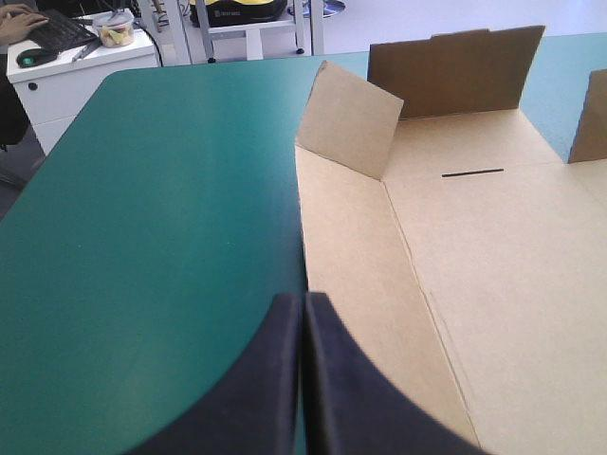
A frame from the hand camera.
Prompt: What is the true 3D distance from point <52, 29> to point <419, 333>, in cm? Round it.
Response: ~150 centimeters

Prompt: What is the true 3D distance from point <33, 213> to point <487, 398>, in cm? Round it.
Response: ~43 centimeters

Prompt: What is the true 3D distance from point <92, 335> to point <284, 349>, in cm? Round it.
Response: ~30 centimeters

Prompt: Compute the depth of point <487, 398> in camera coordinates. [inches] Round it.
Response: ~11 inches

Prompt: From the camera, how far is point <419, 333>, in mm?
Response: ~327 millimeters

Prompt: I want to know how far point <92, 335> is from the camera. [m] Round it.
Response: ~0.34 meters

